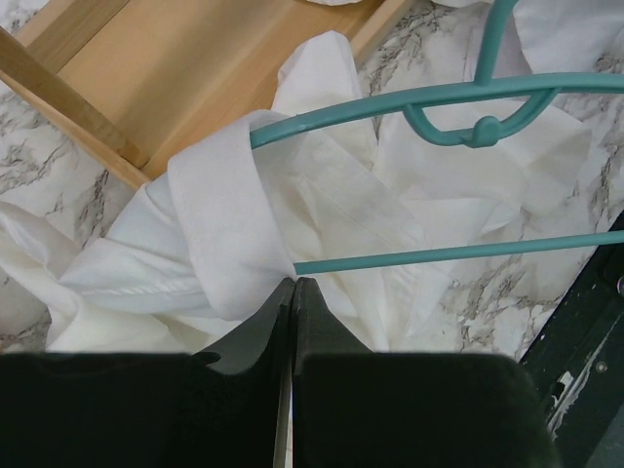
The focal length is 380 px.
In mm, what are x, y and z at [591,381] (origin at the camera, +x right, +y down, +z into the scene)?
(310, 160, 425)

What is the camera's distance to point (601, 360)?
428 millimetres

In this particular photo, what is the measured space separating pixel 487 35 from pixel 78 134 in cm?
33.1

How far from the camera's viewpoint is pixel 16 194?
0.370m

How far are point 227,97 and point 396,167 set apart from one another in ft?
0.618

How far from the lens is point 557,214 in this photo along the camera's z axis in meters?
0.436

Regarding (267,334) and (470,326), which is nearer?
(267,334)

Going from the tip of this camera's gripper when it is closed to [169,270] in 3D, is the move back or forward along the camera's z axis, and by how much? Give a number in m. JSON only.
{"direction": "forward", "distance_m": 0.023}

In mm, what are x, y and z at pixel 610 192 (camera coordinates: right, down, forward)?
(348, -55, 445)

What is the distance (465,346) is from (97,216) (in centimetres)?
40.7

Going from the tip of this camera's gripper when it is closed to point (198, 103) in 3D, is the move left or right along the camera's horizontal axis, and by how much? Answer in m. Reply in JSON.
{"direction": "left", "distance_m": 0.113}

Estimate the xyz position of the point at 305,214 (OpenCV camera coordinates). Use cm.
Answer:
(-0.7, -1.8, 28.7)

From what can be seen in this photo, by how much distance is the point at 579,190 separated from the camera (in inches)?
17.35

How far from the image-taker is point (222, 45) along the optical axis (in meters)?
0.397

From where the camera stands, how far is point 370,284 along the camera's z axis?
1.043 ft

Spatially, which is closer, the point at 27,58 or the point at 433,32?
the point at 27,58

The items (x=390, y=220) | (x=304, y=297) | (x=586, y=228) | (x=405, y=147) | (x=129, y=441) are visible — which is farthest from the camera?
(x=586, y=228)

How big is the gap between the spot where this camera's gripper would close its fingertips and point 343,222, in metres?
0.149

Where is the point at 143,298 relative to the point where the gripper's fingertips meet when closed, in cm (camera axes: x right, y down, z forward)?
(-7.5, 1.0, 3.2)

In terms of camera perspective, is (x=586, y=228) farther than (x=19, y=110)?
Yes

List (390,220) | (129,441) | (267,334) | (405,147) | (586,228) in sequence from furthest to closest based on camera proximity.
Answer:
(586,228)
(405,147)
(390,220)
(267,334)
(129,441)

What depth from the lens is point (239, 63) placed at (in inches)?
15.65

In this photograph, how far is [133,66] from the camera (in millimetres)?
385

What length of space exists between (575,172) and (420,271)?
0.235 metres

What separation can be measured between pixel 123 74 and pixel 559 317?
537mm

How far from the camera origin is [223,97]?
0.394m

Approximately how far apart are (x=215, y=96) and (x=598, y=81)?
335 mm
